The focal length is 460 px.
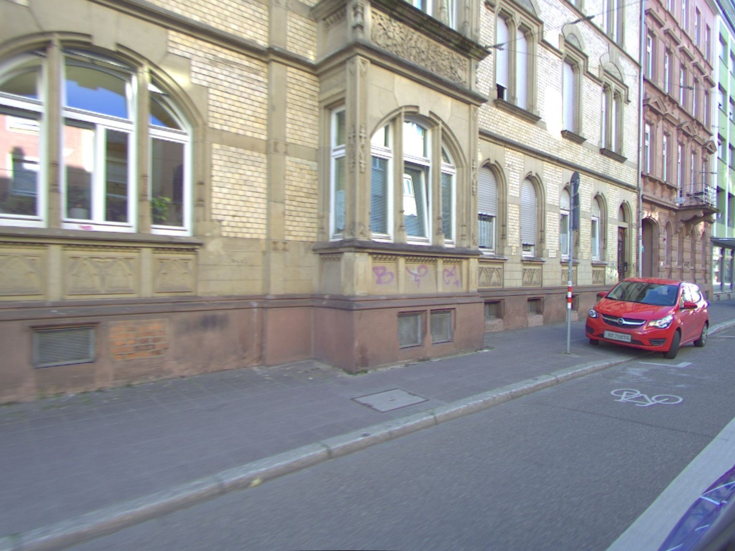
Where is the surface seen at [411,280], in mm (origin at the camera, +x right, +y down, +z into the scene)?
(726, 83, 7580)

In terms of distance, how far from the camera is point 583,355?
8.51m

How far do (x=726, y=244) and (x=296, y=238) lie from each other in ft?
98.1

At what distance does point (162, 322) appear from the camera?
5.77 meters

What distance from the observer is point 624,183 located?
1667 centimetres

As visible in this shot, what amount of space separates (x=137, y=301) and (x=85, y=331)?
66 cm

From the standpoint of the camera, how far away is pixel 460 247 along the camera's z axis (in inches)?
327

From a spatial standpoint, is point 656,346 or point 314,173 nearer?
point 314,173

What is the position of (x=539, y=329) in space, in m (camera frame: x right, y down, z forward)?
(4.29, 1.29, 11.59)

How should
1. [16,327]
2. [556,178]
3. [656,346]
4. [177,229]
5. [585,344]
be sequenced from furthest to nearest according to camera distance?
[556,178], [585,344], [656,346], [177,229], [16,327]

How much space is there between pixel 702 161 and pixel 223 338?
87.3ft

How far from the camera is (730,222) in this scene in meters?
27.8

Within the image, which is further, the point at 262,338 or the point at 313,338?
the point at 313,338

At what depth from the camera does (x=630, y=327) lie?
29.8 feet

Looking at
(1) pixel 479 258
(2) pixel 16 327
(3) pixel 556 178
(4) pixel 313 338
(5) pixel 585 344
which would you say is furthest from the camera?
(3) pixel 556 178

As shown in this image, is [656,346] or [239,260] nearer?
[239,260]

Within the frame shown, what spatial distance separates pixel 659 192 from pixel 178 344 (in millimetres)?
20242

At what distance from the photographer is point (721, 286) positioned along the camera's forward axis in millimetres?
27117

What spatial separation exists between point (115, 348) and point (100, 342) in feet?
0.58

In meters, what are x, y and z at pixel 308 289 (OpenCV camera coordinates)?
(-0.95, 0.21, 7.28)

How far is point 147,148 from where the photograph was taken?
5.72 m

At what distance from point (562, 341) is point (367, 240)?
5.55 m

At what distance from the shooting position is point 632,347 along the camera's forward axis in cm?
970
